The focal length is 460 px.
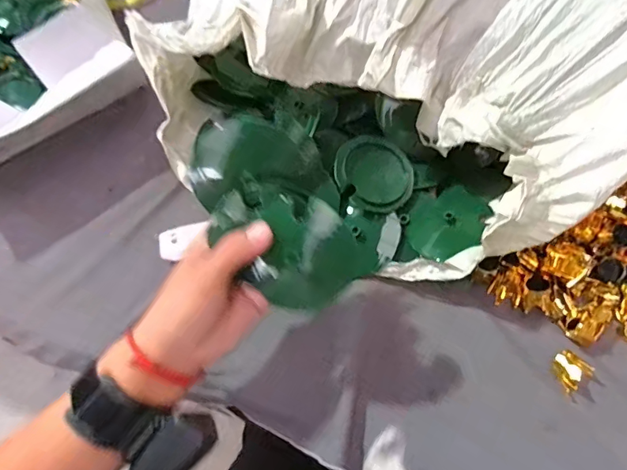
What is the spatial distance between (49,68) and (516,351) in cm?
52.0

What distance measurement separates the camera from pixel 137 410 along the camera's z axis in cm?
32.3

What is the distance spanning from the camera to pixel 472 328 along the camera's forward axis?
0.385 metres

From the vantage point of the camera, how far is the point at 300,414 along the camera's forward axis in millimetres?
383

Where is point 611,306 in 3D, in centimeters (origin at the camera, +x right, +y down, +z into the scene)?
(25.1, 6.1, 35.7)

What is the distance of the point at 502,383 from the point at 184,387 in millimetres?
252

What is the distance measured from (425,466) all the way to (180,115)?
0.391 meters

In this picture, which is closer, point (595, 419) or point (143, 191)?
point (595, 419)

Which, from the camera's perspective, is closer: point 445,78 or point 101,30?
point 445,78

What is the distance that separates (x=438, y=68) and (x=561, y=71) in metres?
0.106

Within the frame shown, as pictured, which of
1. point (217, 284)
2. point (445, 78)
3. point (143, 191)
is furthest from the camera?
point (143, 191)

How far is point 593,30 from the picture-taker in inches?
13.02

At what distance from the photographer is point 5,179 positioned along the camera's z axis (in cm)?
53.4

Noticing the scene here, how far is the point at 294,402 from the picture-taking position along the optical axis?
1.273 ft

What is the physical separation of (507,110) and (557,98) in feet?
0.127

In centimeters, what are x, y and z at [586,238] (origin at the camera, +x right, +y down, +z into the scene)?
(23.9, 0.3, 37.3)

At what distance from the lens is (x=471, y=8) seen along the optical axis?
0.387 meters

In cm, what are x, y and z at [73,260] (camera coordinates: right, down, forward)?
(-22.1, 2.4, 46.6)

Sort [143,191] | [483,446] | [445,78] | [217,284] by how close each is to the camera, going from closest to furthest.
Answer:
1. [217,284]
2. [483,446]
3. [445,78]
4. [143,191]

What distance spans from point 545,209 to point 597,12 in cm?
15.9

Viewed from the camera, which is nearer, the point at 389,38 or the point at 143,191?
the point at 389,38

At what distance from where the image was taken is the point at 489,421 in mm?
361

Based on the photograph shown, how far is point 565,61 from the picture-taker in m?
0.341
